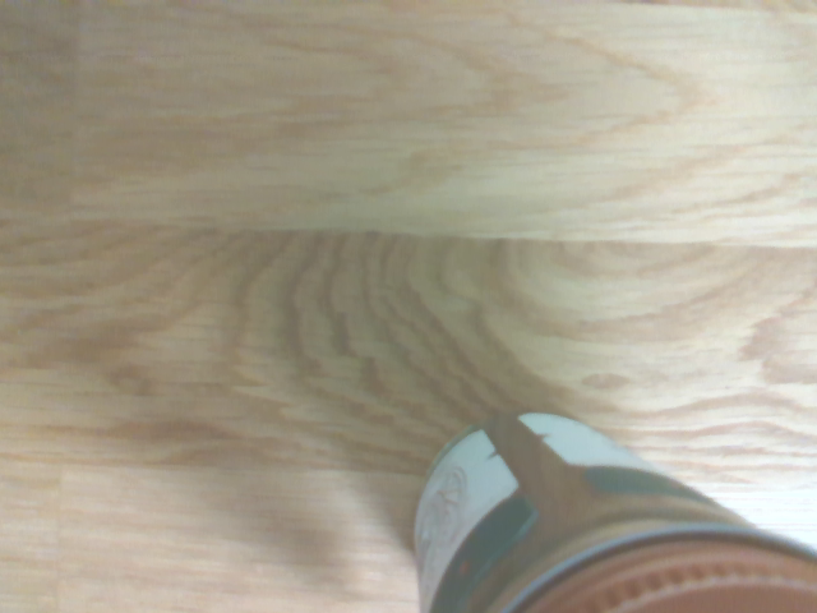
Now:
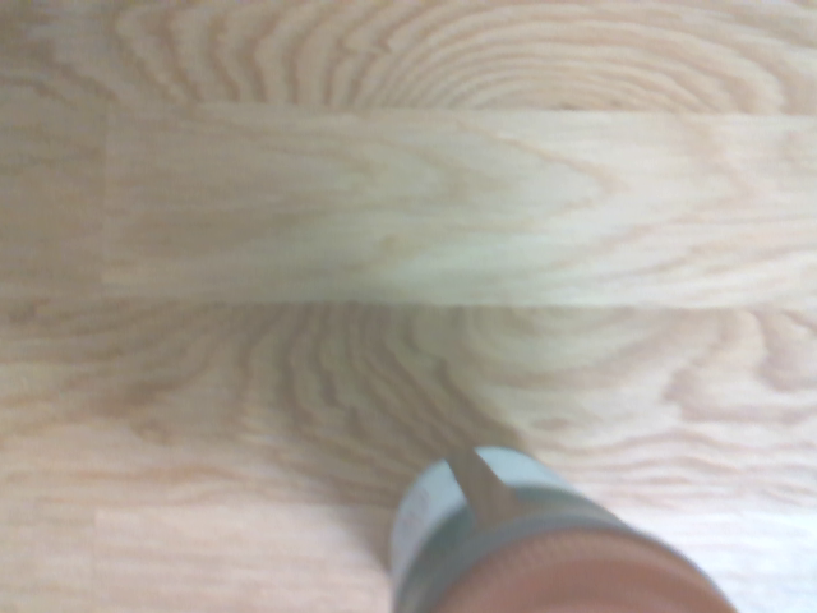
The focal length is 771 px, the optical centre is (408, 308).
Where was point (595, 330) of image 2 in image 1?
[664, 272]
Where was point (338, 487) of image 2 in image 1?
[350, 451]
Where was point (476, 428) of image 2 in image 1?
[516, 385]
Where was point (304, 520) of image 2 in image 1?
[309, 488]
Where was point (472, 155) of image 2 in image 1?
[522, 54]
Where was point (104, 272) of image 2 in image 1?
[74, 187]
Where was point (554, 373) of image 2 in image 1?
[613, 323]
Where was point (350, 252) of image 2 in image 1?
[370, 170]
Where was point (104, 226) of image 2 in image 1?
[74, 132]
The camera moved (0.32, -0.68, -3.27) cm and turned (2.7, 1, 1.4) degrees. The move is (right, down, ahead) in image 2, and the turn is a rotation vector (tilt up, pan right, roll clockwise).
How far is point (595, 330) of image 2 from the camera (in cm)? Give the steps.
In image 1: (664, 272)
Lens distortion: small
With the camera's turn undone = (664, 272) rotated by (-2.7, -1, -1.4) degrees = (648, 302)
Shift in x = 648 - 595 = 53 px
Pixels from centre = 648 - 408 = 240 px
Depth = (focal length * move right - pixels from centre * move ahead) / shift = (771 * 0.32 - 240 * (-3.27)) / 53 = (246.72 - (-784.8)) / 53 = 1031.52 / 53 = 19.5 cm
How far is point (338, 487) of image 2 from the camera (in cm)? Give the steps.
In image 1: (350, 451)
Lens distortion: small
With the camera's turn undone = (350, 451) rotated by (-2.7, -1, -1.4) degrees = (340, 491)
Shift in y = 491 - 487 = 4 px, too small to triangulate
Depth ≈ 19.3 cm
